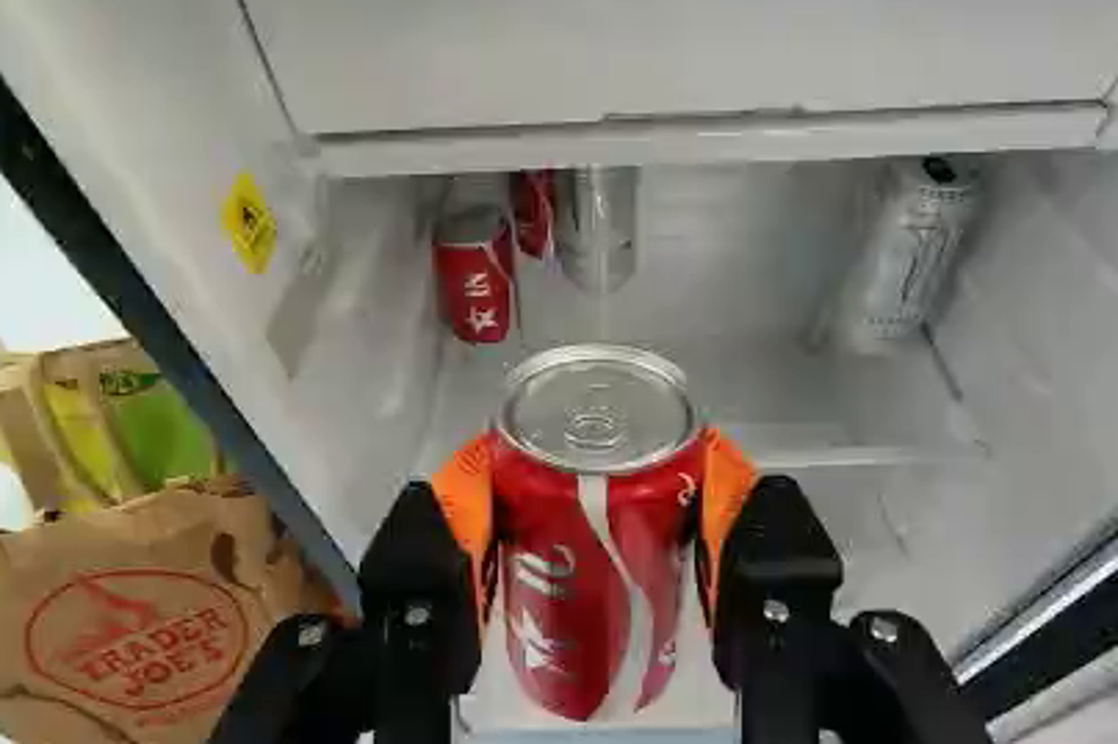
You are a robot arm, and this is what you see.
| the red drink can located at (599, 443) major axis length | 10.5 cm |
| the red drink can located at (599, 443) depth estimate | 15.7 cm |
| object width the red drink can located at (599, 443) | 4.6 cm |
